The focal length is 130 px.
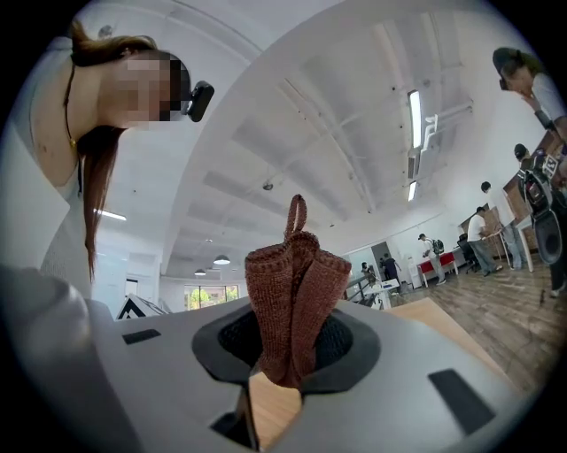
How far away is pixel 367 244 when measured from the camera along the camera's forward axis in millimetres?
5673

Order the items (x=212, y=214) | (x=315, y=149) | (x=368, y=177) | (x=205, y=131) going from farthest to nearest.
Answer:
(x=212, y=214), (x=368, y=177), (x=315, y=149), (x=205, y=131)

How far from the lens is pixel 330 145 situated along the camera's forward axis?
8.360 ft

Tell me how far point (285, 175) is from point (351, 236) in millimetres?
4773

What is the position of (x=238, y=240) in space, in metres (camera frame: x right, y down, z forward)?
(-2.383, 0.541, 6.357)

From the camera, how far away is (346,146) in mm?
2489

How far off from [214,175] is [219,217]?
185.4 cm

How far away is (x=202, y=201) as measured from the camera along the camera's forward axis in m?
3.572

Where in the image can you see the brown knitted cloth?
(293, 297)

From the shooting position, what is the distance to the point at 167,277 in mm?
5373

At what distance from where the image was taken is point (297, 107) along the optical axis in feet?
5.670

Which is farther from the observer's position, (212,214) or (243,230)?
(243,230)

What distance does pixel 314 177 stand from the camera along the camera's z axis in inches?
135.56

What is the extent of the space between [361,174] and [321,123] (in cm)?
199.7

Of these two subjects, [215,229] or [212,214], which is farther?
[215,229]

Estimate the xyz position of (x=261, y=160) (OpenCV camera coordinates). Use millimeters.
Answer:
(-574, -1561, 2808)

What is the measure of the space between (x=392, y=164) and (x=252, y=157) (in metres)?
3.861

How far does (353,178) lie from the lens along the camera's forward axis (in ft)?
11.256
